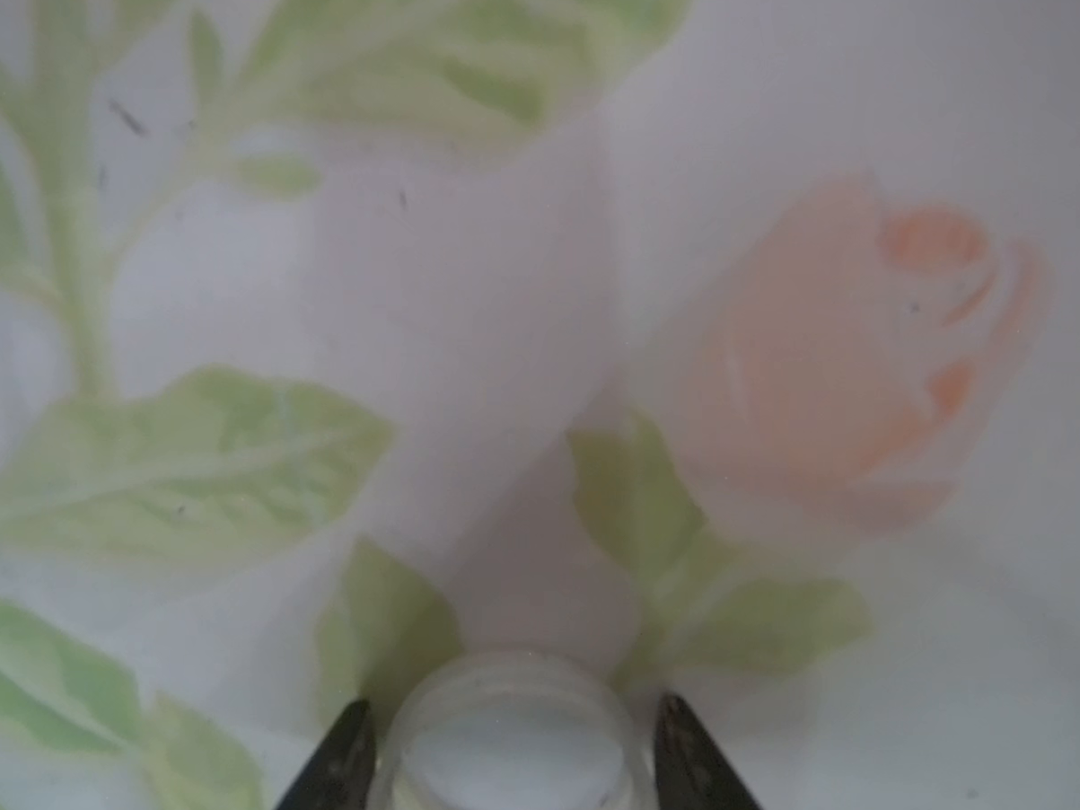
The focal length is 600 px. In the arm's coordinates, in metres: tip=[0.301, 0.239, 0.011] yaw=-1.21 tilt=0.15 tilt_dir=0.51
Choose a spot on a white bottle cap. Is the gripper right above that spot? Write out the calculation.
White bottle cap: at (512, 776)
Spot straight below the gripper: (517, 723)
Gap right in the image ≈ -0.001 m
Gap up in the image ≈ -0.006 m
Image right, in the arm's axes = (cos(yaw), sin(yaw)) = (cos(-1.21), sin(-1.21)) = (0.353, -0.936)
Image up, in the arm's axes = (-sin(yaw), cos(yaw)) = (0.936, 0.353)
Move = gap right * image right + gap up * image up = -0.001 * (0.353, -0.936) + (-0.006) * (0.936, 0.353) = (-0.006, -0.001) m
New position = tip + move = (0.301, 0.239) + (-0.006, -0.001) = (0.295, 0.238) m
Distance to move = sqrt((-0.006)^2 + (-0.001)^2) = 0.006 m
Lined up (within 0.02 m)? 0.006 < 0.02, so yes
